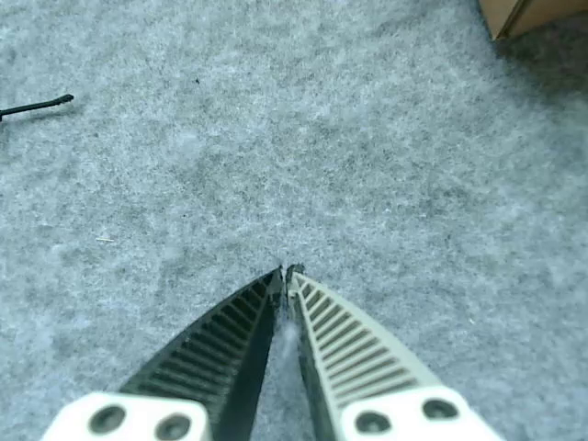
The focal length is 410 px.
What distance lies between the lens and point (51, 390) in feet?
0.49

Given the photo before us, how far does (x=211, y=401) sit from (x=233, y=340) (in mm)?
19

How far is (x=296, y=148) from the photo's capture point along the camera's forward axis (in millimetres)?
139

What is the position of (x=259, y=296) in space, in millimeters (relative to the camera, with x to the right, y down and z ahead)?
(-10, 22, 118)

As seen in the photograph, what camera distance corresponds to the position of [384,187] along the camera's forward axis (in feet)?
0.44

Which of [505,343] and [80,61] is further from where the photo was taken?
[80,61]

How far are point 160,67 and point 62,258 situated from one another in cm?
7.8

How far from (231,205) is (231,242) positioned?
0.01 meters

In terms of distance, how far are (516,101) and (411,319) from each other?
0.243 feet

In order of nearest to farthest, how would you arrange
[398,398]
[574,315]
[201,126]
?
[398,398] < [574,315] < [201,126]

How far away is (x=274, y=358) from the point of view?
0.13 metres

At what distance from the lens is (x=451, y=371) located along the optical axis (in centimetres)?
12.7

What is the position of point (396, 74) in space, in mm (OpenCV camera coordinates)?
(33, -47, 134)

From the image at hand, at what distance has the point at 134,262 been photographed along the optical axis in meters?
0.15

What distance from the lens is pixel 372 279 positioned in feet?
0.43

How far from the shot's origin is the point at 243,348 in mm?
98

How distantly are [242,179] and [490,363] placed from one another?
0.10 meters

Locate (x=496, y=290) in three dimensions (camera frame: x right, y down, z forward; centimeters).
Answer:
(6.1, 2.1, 12.6)

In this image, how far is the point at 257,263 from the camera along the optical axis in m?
0.14

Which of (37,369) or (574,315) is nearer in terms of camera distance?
(574,315)

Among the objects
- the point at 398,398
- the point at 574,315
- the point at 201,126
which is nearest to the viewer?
the point at 398,398

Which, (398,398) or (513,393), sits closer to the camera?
(398,398)
